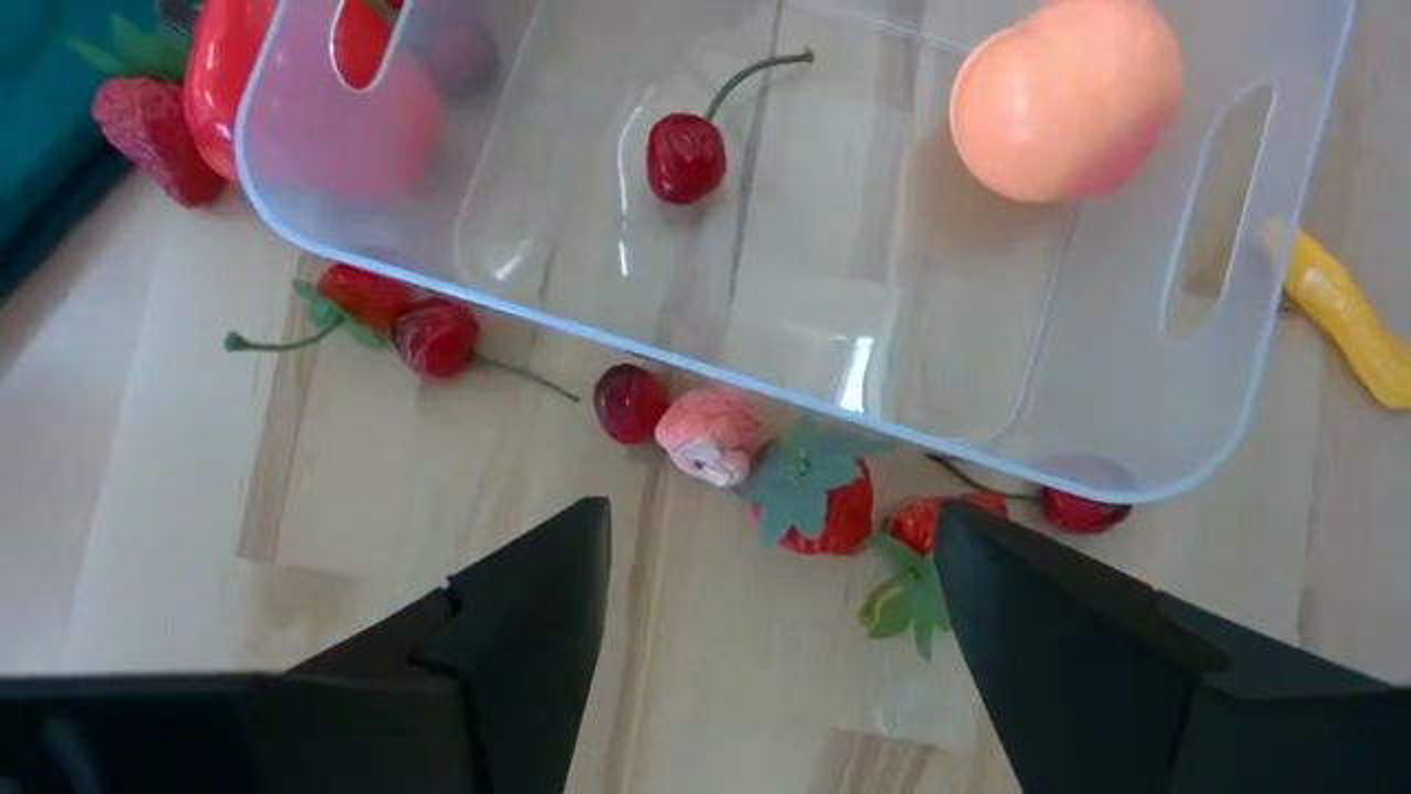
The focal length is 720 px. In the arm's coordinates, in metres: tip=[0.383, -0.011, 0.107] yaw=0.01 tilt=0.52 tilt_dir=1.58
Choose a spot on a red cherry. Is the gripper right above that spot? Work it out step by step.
Red cherry: pixel (629, 393)
Where the gripper would land: (749, 527)
Offset right in the image: about -0.033 m
Offset up in the image: about 0.035 m
Image right, in the arm's axes = (cos(yaw), sin(yaw)) = (cos(0.01), sin(0.01)) = (1.000, 0.010)
Image up, in the arm's axes = (-sin(yaw), cos(yaw)) = (-0.010, 1.000)
Move = offset right * image right + offset up * image up = -0.033 * (1.000, 0.010) + 0.035 * (-0.010, 1.000) = (-0.033, 0.035) m
New position = tip + move = (0.383, -0.011) + (-0.033, 0.035) = (0.350, 0.024) m
Distance to move = sqrt((-0.033)^2 + 0.035^2) = 0.048 m
Lined up (within 0.02 m)? 0.048 >= 0.02, so no
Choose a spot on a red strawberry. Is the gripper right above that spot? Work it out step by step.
Red strawberry: pixel (139, 117)
Where the gripper would land: (749, 527)
Offset right in the image: about -0.163 m
Offset up in the image: about 0.108 m
Image right, in the arm's axes = (cos(yaw), sin(yaw)) = (cos(0.01), sin(0.01)) = (1.000, 0.010)
Image up, in the arm's axes = (-sin(yaw), cos(yaw)) = (-0.010, 1.000)
Move = offset right * image right + offset up * image up = -0.163 * (1.000, 0.010) + 0.108 * (-0.010, 1.000) = (-0.164, 0.106) m
New position = tip + move = (0.383, -0.011) + (-0.164, 0.106) = (0.219, 0.095) m
Distance to move = sqrt((-0.164)^2 + 0.106^2) = 0.195 m
Lined up (within 0.02 m)? 0.195 >= 0.02, so no
